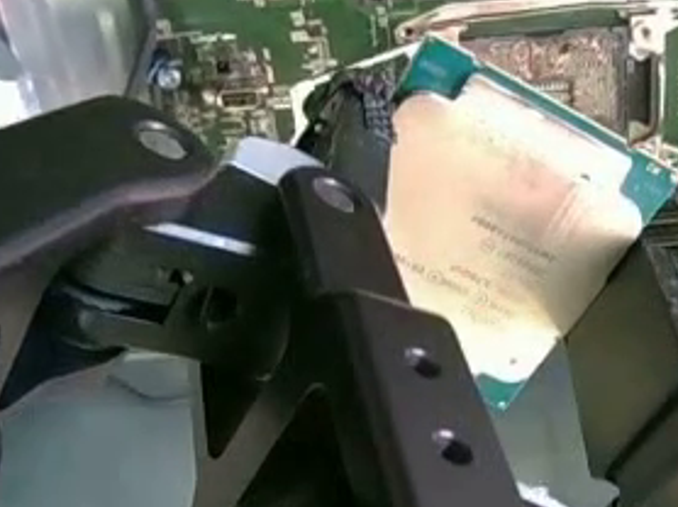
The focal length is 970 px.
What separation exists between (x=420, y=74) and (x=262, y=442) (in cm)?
6.7

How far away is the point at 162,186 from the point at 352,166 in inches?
1.33

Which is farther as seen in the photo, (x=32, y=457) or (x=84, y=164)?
(x=32, y=457)

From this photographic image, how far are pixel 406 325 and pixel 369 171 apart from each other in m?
0.041

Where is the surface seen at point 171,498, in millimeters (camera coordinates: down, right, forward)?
(80, -54, 321)

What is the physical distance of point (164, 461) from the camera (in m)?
0.341

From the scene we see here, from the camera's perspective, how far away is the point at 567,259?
0.154 meters

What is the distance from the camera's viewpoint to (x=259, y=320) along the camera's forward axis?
11.2 cm

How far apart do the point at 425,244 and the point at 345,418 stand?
7.3 centimetres

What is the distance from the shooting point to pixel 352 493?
3.15 inches

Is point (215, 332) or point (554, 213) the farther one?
point (554, 213)

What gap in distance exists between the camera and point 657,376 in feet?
0.433

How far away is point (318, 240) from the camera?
10.5 centimetres

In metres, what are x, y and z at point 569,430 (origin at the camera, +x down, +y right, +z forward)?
(0.061, 0.080, 0.327)

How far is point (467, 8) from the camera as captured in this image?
1.098 ft

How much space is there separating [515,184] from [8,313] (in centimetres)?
8.2

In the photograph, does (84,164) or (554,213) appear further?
(554,213)

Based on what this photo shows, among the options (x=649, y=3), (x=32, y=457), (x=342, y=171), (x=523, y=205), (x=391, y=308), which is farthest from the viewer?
(x=32, y=457)

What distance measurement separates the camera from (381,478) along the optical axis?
76 mm

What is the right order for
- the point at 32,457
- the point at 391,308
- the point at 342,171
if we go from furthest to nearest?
the point at 32,457 → the point at 342,171 → the point at 391,308

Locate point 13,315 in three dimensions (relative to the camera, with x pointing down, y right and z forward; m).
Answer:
(0.006, -0.030, 0.093)

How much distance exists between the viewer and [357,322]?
0.298ft
